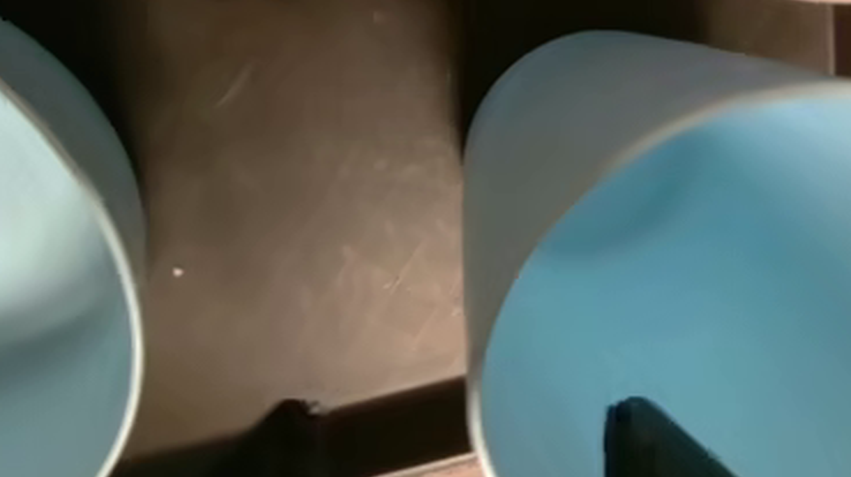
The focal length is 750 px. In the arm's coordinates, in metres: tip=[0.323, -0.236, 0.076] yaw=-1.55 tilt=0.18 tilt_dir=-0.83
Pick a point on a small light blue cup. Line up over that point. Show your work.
Small light blue cup: at (796, 312)
Going straight down, the gripper lands at: (404, 206)
Offset right in the picture ≈ 0.061 m
Offset up in the picture ≈ 0.002 m
Picture right, in the arm's axes = (cos(yaw), sin(yaw)) = (cos(-1.55), sin(-1.55)) = (0.021, -1.000)
Picture up, in the arm's axes = (-sin(yaw), cos(yaw)) = (1.000, 0.021)
Move = offset right × picture right + offset up × picture up = 0.061 × (0.021, -1.000) + 0.002 × (1.000, 0.021) = (0.003, -0.061) m
Target = tip + move = (0.323, -0.236) + (0.003, -0.061) = (0.326, -0.297) m
Distance to move = √(0.003² + (-0.061)²) = 0.061 m
Lined up already (within 0.02 m)? 0.061 ≥ 0.02, so no
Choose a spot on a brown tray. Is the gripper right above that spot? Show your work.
Brown tray: at (314, 153)
Going straight down, the gripper lands at: (404, 206)
Offset right in the picture ≈ -0.019 m
Offset up in the picture ≈ 0.012 m
Picture right, in the arm's axes = (cos(yaw), sin(yaw)) = (cos(-1.55), sin(-1.55)) = (0.021, -1.000)
Picture up, in the arm's axes = (-sin(yaw), cos(yaw)) = (1.000, 0.021)
Move = offset right × picture right + offset up × picture up = -0.019 × (0.021, -1.000) + 0.012 × (1.000, 0.021) = (0.012, 0.019) m
Target = tip + move = (0.323, -0.236) + (0.012, 0.019) = (0.335, -0.217) m
Distance to move = √(0.012² + 0.019²) = 0.022 m
Lined up (within 0.02 m)? 0.022 ≥ 0.02, so no
